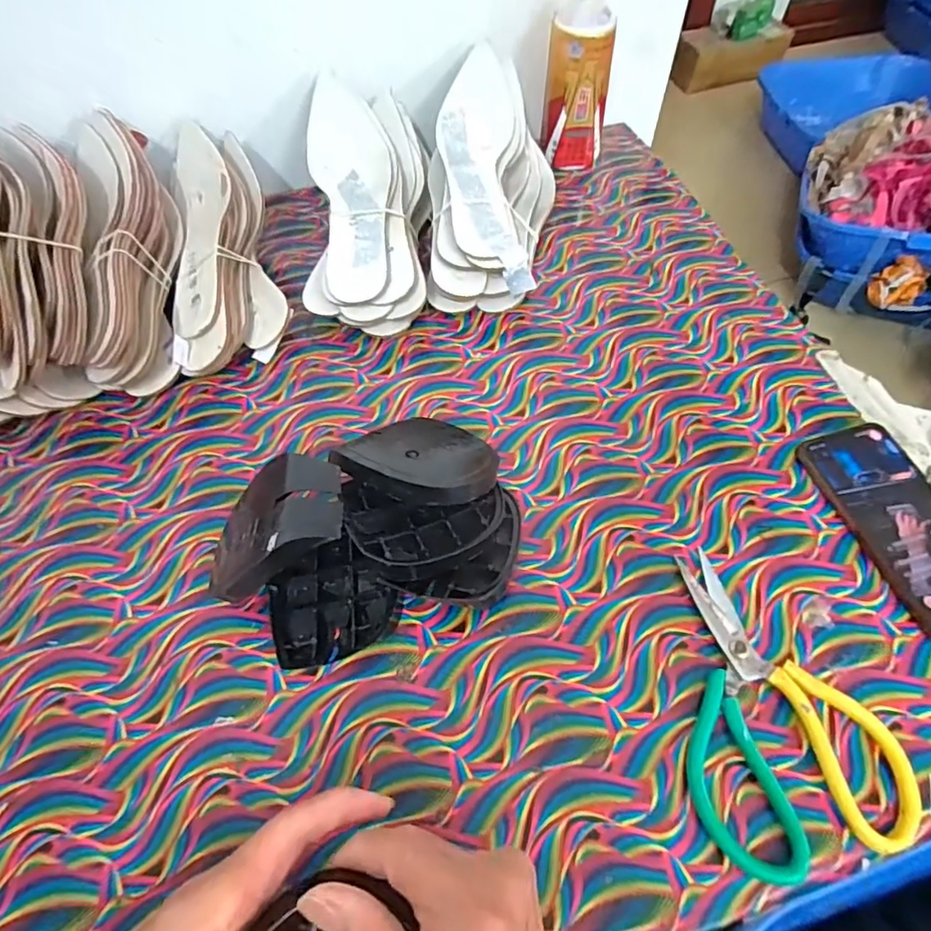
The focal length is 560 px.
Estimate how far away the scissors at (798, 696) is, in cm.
34.5
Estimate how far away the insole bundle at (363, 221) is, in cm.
54.8
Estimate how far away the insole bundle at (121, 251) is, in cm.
50.4
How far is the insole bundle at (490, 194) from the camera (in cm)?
57.0
